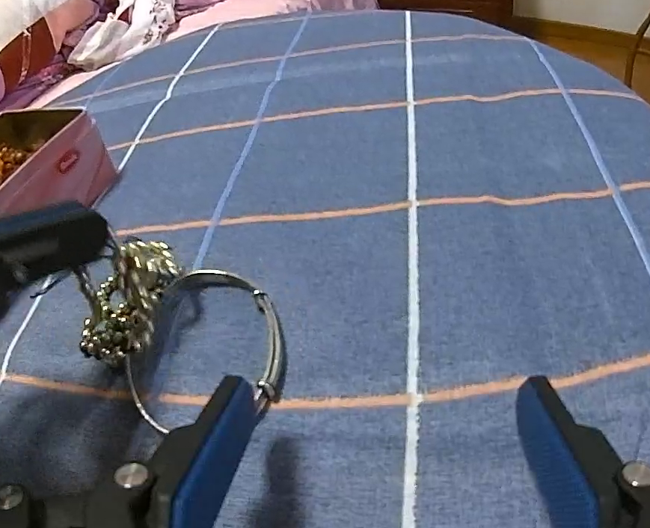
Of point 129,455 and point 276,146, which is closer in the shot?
point 129,455

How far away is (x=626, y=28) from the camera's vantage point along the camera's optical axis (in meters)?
1.528

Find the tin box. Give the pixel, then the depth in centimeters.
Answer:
(48, 172), 21.9 centimeters

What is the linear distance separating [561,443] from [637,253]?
0.350ft

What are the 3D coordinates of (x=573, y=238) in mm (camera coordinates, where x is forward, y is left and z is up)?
(159, -96, 10)

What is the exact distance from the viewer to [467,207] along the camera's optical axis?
185mm

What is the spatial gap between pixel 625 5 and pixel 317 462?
2.209m

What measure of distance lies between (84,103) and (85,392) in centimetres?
29.7

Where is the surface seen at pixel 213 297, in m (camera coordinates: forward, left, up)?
(0.181, 0.045, -0.013)

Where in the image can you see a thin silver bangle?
(263, 330)

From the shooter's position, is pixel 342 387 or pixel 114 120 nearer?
pixel 342 387

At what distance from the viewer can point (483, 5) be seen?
1391 mm

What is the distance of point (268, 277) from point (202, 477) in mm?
108

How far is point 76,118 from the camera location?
0.755ft

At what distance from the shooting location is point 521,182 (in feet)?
0.617

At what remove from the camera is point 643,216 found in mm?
156

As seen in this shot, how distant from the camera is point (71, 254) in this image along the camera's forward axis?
5.16 inches

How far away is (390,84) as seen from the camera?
0.882 ft

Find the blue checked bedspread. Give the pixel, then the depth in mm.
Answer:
(468, 143), 215 mm

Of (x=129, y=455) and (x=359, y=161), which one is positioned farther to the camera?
(x=359, y=161)
